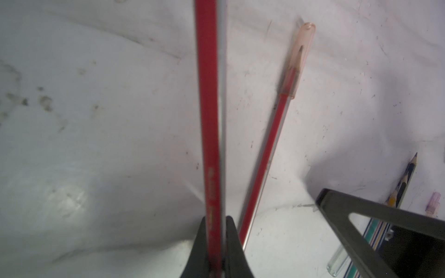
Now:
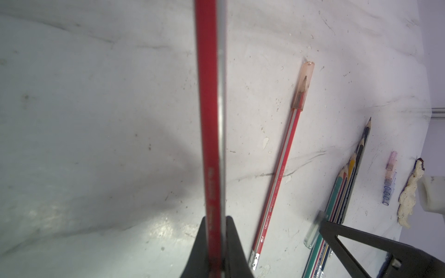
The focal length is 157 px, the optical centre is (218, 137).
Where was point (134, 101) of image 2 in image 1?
[190, 118]
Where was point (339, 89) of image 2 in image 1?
[387, 119]
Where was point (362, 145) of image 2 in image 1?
[405, 183]
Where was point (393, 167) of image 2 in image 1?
[435, 210]
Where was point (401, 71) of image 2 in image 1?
out of view
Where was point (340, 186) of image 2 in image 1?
[377, 225]
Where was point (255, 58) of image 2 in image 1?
[309, 81]
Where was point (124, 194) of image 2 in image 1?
[167, 213]
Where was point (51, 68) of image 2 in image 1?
[121, 80]
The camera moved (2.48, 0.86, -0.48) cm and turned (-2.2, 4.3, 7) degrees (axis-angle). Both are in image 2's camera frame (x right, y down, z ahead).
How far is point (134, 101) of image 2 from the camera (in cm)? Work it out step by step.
In image 1: (190, 118)
Lens distortion: small
Corrected for the turn = (190, 118) rotated by (2.2, -4.3, -7) degrees = (175, 116)
Parallax in x = 175 − 134 = 41 px
Pixels from centre = 175 − 218 = -43 px
Depth = (focal length × move right − pixels from centre × move ahead) ÷ parallax = (157 × 2.48 − (-43) × (-0.48)) ÷ 41 = (389.36 − 20.64) ÷ 41 = 368.72 ÷ 41 = 9.0 cm
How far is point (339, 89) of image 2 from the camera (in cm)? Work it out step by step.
In image 1: (387, 119)
Lens distortion: small
Corrected for the turn = (387, 119) rotated by (2.2, -4.3, -7) degrees = (361, 96)
Parallax in x = 361 − 339 = 22 px
Pixels from centre = 361 − 218 = 143 px
Depth = (focal length × move right − pixels from centre × move ahead) ÷ parallax = (157 × 2.48 − 143 × (-0.48)) ÷ 22 = (389.36 − (-68.64)) ÷ 22 = 458 ÷ 22 = 20.8 cm
